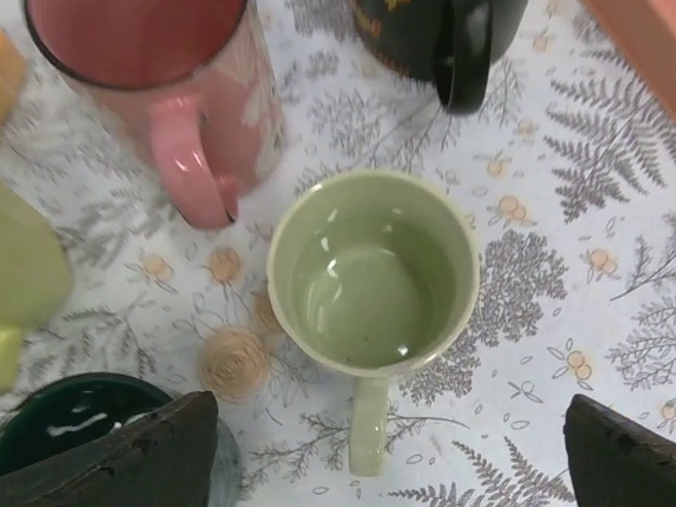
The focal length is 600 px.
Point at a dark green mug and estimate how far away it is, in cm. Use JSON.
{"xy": [434, 35], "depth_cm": 30.6}
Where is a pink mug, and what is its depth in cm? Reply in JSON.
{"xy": [162, 51], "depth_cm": 26.7}
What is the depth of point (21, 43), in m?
0.348
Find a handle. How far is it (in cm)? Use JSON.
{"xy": [203, 194], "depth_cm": 23.1}
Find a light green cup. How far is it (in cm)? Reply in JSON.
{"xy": [373, 249], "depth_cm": 32.6}
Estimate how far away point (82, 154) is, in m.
0.338
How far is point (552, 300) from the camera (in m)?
0.334
